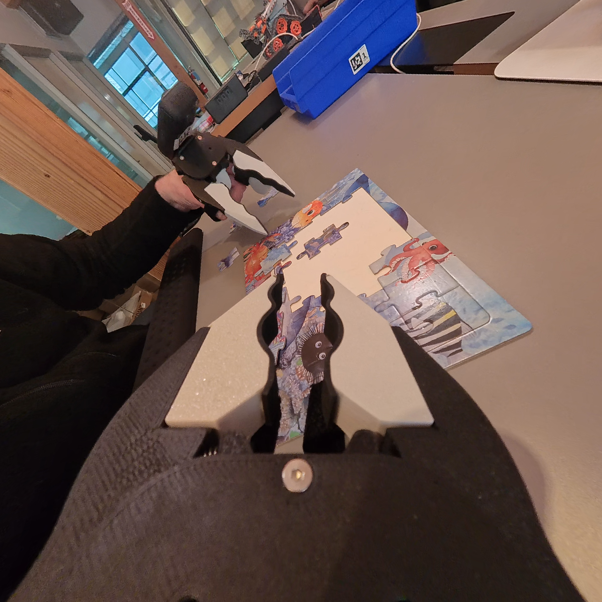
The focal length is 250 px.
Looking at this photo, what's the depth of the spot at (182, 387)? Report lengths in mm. 71
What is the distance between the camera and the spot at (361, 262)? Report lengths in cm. 25.8
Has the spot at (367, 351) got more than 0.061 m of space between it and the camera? Yes
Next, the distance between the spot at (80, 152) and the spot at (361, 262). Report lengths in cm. 91.4
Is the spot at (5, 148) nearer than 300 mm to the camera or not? No
